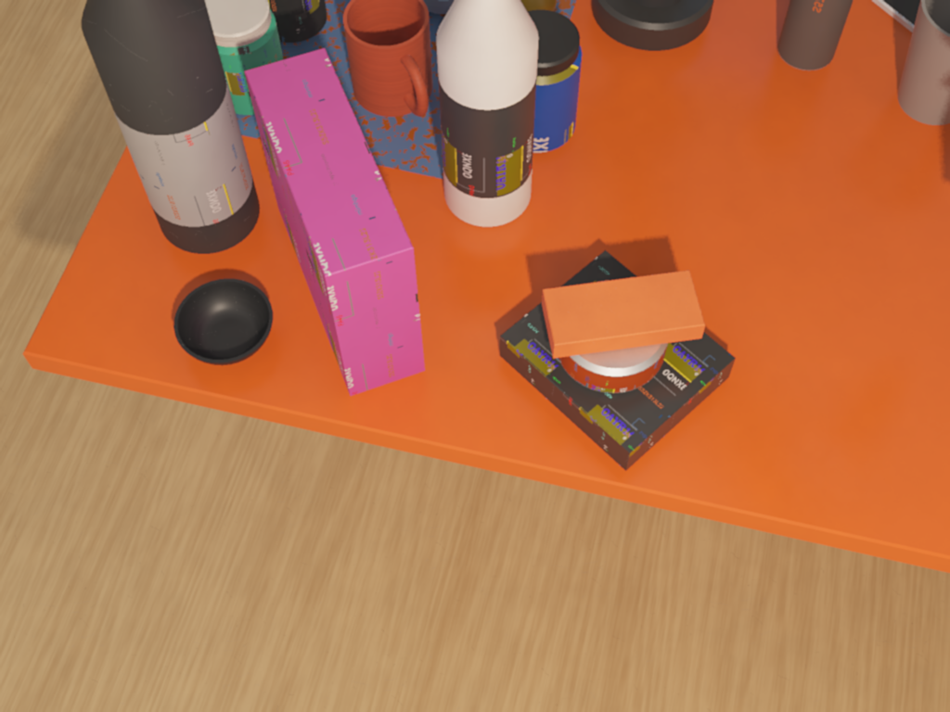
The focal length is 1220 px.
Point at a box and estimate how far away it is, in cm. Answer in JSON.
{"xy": [340, 220], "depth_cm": 84.4}
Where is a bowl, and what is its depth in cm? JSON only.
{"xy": [224, 322], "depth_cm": 100.2}
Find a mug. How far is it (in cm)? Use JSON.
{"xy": [391, 67], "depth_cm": 105.7}
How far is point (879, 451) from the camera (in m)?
0.94
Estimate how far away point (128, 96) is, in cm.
87.4
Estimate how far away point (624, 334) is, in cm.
89.4
